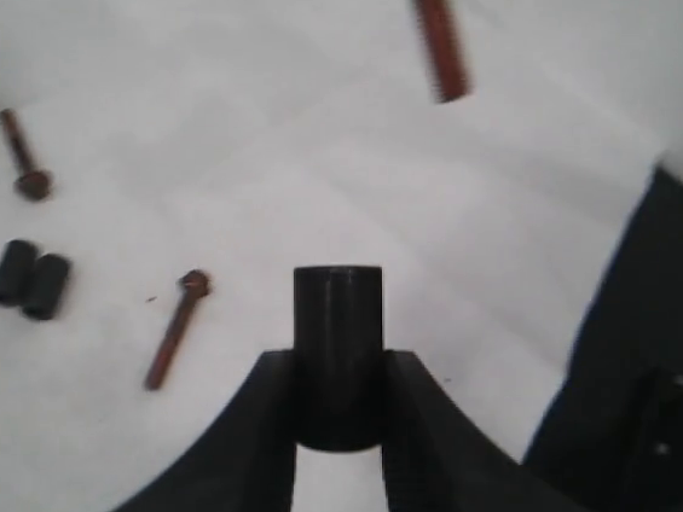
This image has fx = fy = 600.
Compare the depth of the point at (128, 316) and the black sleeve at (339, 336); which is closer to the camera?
black sleeve at (339, 336)
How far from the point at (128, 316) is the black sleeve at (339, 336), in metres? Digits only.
0.262
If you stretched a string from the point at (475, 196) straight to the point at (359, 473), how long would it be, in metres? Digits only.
0.252
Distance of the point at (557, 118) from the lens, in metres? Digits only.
0.600
